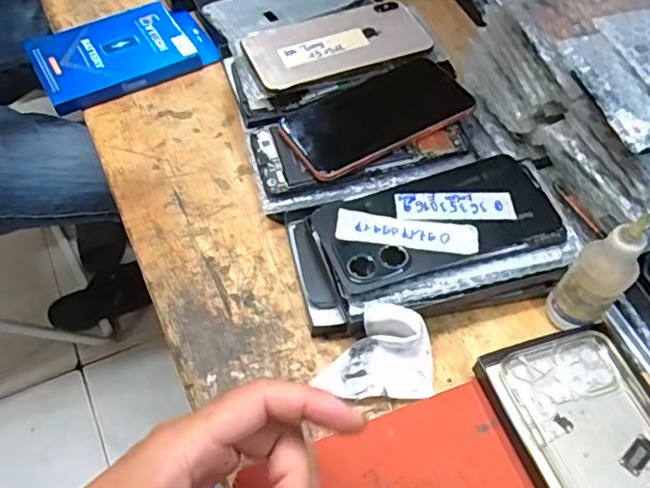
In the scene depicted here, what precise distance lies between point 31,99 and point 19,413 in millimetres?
572

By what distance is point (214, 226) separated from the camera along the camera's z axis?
1.497 feet

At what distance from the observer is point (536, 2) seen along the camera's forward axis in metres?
0.419

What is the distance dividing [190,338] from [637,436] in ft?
0.959

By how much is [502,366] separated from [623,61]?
0.199 m

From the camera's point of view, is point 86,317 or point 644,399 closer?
point 644,399

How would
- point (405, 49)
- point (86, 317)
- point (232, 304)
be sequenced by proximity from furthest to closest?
point (86, 317), point (405, 49), point (232, 304)

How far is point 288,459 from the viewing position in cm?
25.9

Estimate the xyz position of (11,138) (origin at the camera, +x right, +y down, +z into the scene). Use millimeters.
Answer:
(-386, -128, 702)

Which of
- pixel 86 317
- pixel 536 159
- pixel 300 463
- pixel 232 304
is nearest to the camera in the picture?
pixel 300 463

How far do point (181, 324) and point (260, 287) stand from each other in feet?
0.206

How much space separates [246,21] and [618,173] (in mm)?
357

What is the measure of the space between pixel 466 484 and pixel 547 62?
274mm

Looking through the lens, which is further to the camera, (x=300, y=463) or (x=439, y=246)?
(x=439, y=246)

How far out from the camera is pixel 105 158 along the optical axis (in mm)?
487

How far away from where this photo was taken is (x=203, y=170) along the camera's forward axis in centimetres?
48.9

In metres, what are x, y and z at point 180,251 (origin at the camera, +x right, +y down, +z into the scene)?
(-0.111, 0.006, 0.439)

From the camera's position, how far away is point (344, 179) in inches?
17.73

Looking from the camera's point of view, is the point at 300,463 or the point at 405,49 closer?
the point at 300,463

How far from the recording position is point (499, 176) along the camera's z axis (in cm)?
43.5

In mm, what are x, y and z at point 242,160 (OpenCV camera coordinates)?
(-71, -70, 495)

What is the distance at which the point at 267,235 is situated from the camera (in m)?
0.453

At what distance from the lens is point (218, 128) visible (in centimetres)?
51.5
